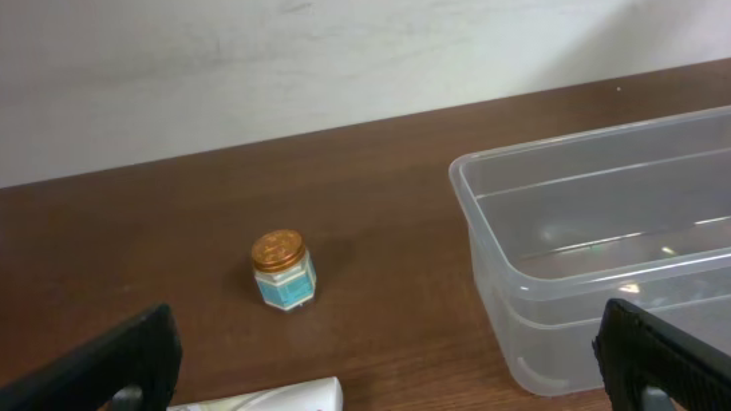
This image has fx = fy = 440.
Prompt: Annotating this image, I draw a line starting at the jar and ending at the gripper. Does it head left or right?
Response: right

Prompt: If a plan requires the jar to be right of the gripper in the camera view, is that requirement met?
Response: no

